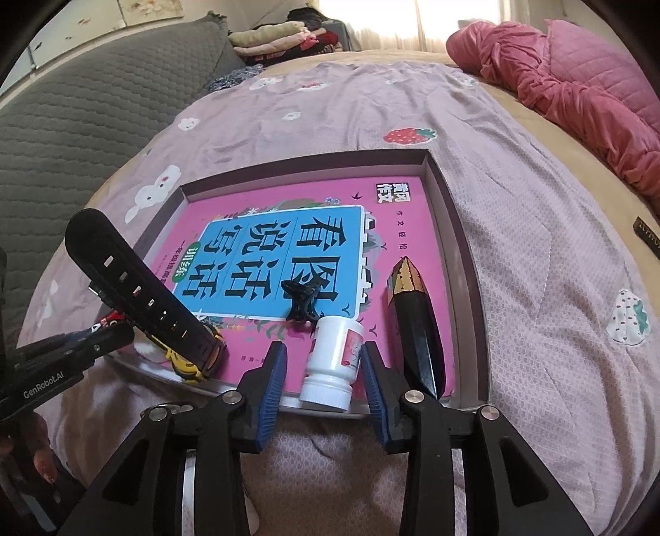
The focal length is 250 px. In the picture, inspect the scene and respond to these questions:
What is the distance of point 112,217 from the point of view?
1.102ft

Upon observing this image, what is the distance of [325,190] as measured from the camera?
0.787 ft

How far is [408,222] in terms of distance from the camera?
193 millimetres

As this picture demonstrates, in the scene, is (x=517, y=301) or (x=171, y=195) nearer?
(x=517, y=301)

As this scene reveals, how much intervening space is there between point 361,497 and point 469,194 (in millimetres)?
252

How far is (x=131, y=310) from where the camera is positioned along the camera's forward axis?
0.070 m

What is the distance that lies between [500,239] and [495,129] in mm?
253

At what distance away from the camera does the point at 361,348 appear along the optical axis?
116mm

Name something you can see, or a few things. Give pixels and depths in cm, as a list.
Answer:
- black pencil-shaped case (417, 330): 12.1 cm
- white pill bottle (332, 363): 11.6 cm

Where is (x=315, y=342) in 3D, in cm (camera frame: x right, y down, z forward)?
(-0.5, 3.1, 12.9)

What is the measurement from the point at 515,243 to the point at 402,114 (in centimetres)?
29.7

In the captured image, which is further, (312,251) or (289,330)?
(312,251)

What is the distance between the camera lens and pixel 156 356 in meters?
0.150

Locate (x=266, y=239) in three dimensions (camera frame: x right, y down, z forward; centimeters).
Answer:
(-5.1, -3.7, 21.2)

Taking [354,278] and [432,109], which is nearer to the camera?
[354,278]

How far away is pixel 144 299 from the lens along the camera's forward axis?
7.3 cm

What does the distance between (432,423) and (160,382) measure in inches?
7.52

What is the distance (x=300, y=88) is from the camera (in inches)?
19.92
